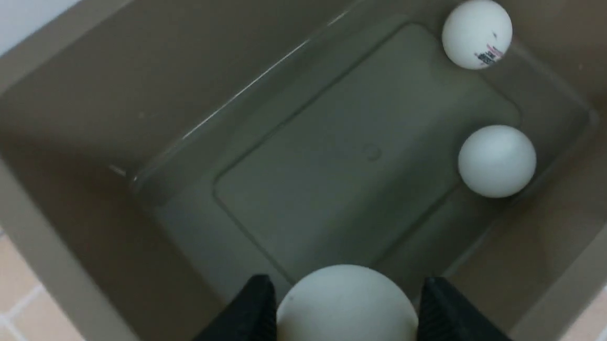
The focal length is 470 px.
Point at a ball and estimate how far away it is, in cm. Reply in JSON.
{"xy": [497, 153], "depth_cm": 25.1}
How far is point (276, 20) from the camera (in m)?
0.275
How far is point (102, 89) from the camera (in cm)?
22.4
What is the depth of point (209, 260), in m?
0.266
